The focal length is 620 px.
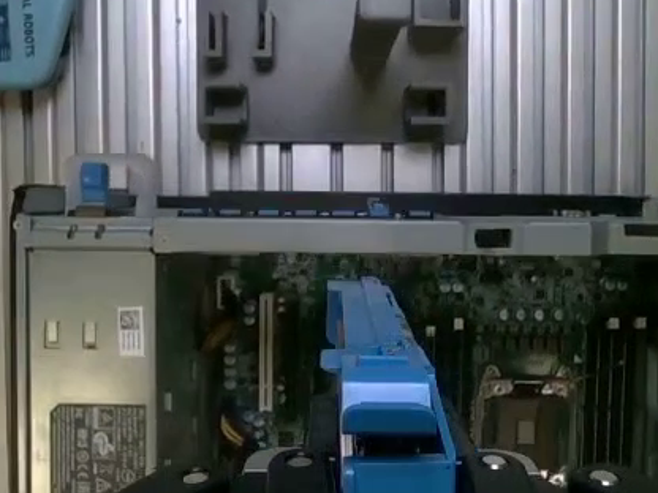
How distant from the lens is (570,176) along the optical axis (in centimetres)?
48.1

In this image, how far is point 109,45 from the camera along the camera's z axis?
1.544ft

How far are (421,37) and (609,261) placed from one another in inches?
8.70

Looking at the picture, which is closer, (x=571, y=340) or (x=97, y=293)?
(x=97, y=293)

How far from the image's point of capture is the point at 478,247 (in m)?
0.316

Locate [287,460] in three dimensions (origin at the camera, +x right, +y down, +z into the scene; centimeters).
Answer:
(-0.8, 3.9, 11.5)

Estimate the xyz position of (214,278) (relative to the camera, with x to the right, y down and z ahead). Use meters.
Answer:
(-0.082, 0.023, 0.449)

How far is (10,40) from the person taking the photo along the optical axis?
1.454 ft

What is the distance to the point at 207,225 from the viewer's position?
0.315m

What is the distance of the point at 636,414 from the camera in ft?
1.559

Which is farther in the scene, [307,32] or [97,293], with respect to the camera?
[307,32]

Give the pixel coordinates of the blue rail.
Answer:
(381, 376)

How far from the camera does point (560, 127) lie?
1.567ft

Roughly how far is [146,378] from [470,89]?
1.041 ft

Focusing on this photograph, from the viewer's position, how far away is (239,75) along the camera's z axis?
1.531ft

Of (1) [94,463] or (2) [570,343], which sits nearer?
(1) [94,463]

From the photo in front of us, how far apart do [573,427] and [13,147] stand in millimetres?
482

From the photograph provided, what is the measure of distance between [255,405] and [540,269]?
0.782 feet
